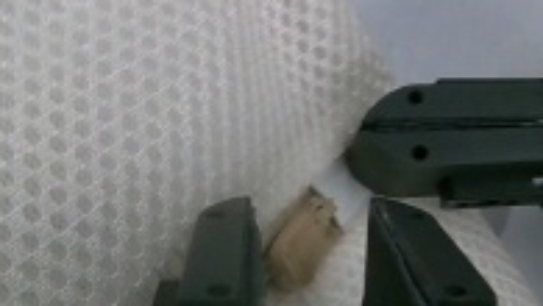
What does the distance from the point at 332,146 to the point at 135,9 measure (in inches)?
2.00

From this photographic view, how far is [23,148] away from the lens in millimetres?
98

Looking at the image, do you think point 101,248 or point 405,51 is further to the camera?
point 405,51

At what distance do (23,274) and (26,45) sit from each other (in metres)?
0.039

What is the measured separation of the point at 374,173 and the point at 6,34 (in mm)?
77

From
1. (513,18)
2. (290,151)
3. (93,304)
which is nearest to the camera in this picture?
(93,304)

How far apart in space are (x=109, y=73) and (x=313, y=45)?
0.047m

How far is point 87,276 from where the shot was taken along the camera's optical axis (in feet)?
0.326

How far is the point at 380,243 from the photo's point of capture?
0.308 feet

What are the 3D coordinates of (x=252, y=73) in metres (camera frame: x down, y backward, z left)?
(-0.016, -0.128, 0.004)

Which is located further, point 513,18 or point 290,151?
point 513,18

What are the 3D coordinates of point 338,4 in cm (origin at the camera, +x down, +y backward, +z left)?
(-3.3, -13.9, -1.5)

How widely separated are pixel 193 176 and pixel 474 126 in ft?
0.189

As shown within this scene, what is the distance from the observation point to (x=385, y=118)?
0.125 metres

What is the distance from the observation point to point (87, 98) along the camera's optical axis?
0.107 m

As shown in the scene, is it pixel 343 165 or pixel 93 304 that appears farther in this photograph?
pixel 343 165

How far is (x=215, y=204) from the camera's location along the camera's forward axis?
105 millimetres

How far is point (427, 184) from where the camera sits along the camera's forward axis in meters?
0.130

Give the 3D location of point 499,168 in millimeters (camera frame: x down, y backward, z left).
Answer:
(3, -120, -45)

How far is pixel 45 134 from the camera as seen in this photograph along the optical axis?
10.1 centimetres

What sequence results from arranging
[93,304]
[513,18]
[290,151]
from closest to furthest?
[93,304], [290,151], [513,18]

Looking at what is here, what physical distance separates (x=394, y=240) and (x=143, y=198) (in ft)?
0.150

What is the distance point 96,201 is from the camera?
0.338ft
